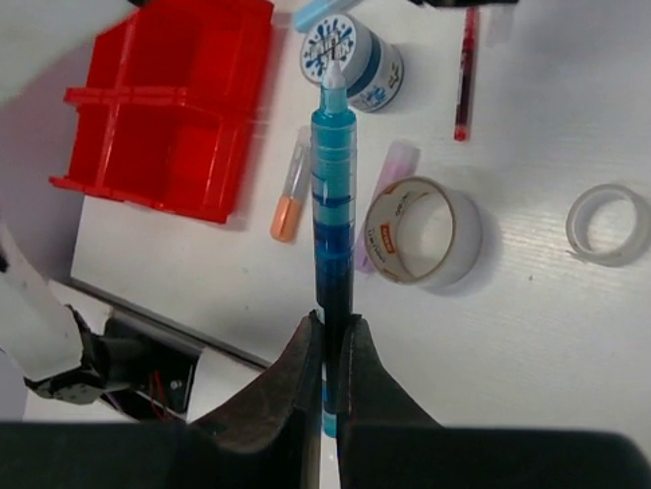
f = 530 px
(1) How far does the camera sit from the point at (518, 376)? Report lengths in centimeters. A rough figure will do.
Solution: 38
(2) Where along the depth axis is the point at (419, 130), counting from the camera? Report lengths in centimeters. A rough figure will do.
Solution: 46
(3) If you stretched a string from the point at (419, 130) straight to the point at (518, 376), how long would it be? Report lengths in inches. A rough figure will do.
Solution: 9
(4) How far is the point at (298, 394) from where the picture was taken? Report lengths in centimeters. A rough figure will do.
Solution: 9
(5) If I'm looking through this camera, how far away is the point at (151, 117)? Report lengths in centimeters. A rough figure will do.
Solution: 66
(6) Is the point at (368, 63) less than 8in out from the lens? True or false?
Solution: False
